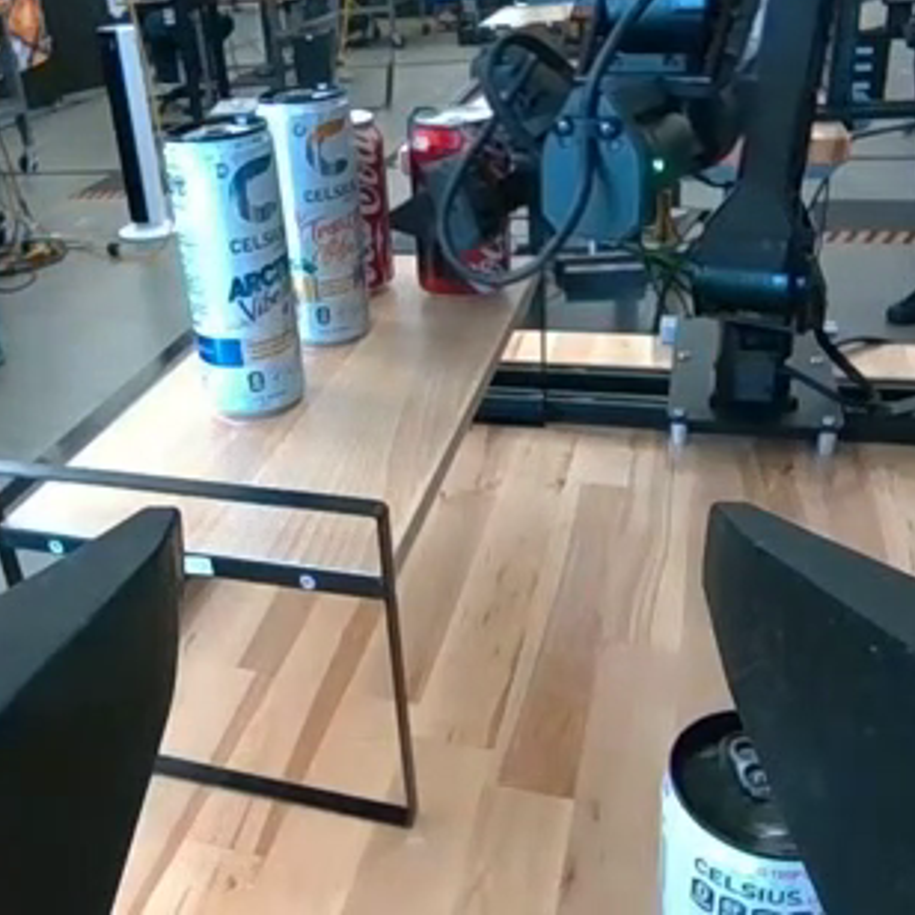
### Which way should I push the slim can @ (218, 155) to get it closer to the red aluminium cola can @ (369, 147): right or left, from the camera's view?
right

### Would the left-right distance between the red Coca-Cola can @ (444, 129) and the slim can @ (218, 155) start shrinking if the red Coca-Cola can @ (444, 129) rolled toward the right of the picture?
no

